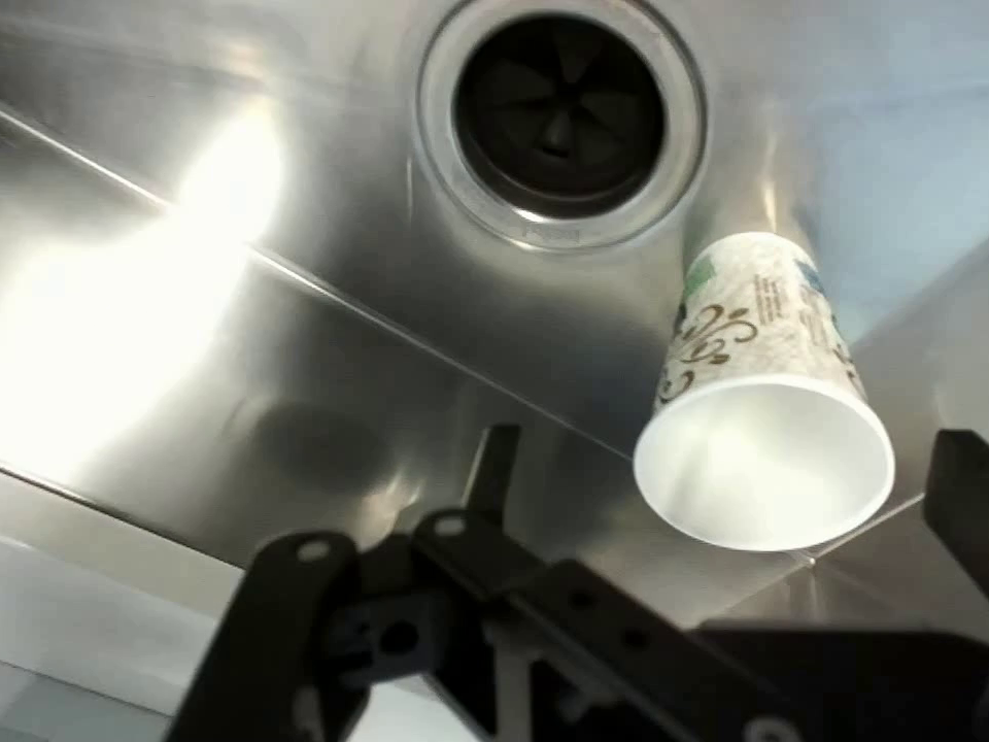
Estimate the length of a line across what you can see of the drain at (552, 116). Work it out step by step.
True size ≈ 8.9 cm
Opposite edges: (453, 116), (664, 116)
Apparent size = 664 - 453 = 211 px
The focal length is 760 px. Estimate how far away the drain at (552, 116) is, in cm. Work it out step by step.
Depth = focal length · true size / apparent size = 760 · 8.9 / 211 = 32.1 cm
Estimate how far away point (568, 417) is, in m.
0.42
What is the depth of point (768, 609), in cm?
44.8
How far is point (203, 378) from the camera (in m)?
0.36
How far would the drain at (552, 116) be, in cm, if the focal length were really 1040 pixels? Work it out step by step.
Depth = focal length · true size / apparent size = 1040 · 8.9 / 211 = 43.9 cm
